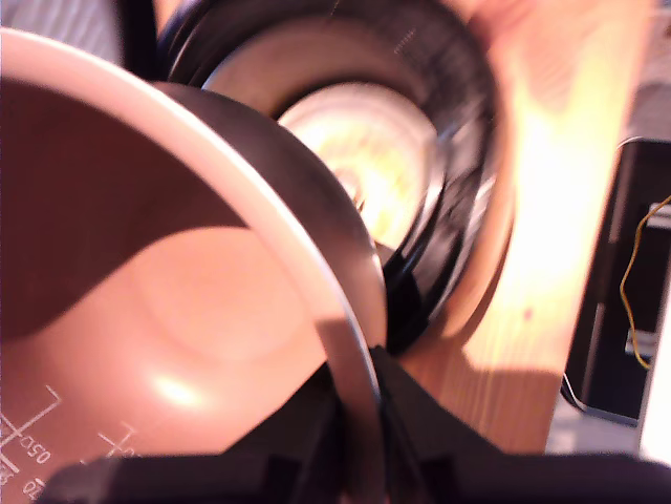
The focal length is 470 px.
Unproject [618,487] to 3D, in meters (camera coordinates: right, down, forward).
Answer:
(0.030, 0.026, 0.052)

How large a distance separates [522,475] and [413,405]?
42 millimetres

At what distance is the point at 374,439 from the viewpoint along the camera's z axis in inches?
3.97

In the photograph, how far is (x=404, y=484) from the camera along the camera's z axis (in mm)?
88

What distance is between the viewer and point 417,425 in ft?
0.286

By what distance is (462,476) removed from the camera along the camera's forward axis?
0.181 ft

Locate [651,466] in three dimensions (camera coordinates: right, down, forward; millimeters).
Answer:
(36, 25, 54)

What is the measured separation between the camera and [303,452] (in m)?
0.080

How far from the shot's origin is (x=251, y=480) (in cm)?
5.5

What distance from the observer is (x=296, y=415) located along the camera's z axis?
0.304 ft

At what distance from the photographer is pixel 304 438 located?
0.084 m

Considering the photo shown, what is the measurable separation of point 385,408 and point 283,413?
2.1 centimetres

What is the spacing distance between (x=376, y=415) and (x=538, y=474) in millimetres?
49

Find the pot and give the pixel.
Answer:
[158, 314]
